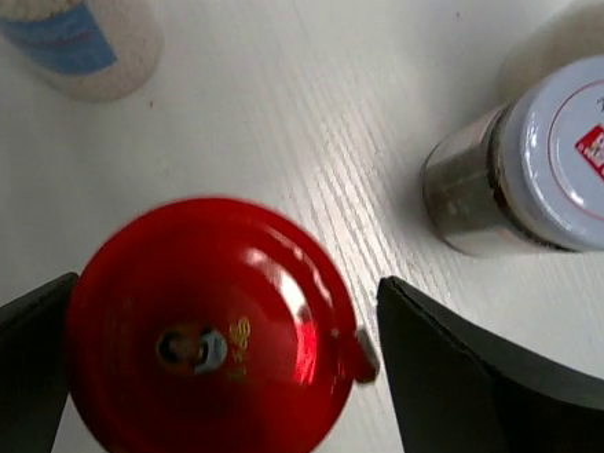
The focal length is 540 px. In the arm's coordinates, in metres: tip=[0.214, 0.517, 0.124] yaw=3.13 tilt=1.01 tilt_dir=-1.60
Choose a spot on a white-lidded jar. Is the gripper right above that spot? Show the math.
White-lidded jar: pixel (575, 168)
Spot straight below the gripper: (230, 288)
Gap right in the image ≈ 0.105 m
Gap up in the image ≈ 0.036 m
Image right, in the arm's axes = (cos(yaw), sin(yaw)) = (cos(3.13), sin(3.13)) = (-1.000, 0.012)
Image up, in the arm's axes = (-sin(yaw), cos(yaw)) = (-0.012, -1.000)
Move = gap right × image right + gap up × image up = 0.105 × (-1.000, 0.012) + 0.036 × (-0.012, -1.000) = (-0.105, -0.035) m
New position = tip + move = (0.214, 0.517) + (-0.105, -0.035) = (0.109, 0.482) m
Distance to move = √((-0.105)² + (-0.035)²) = 0.111 m
Lined up (within 0.02 m)? 0.111 ≥ 0.02, so no
